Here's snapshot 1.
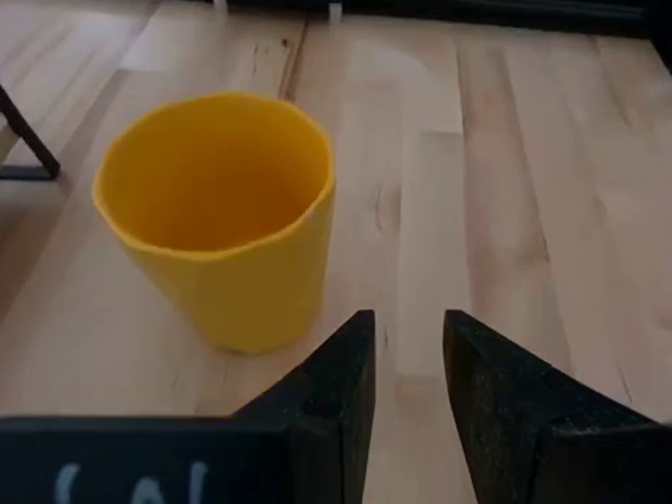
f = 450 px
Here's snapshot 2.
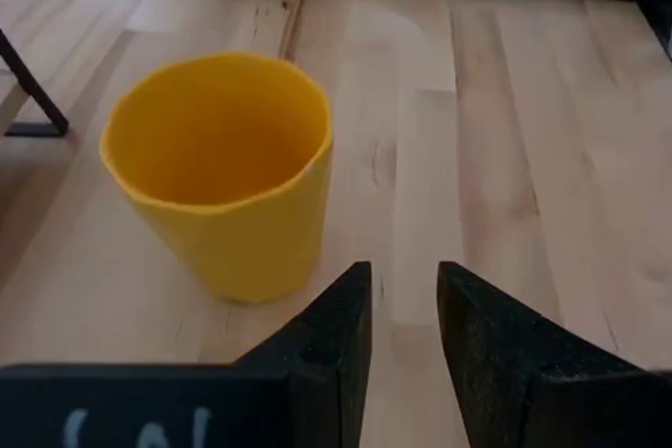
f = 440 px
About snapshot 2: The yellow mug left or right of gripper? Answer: left
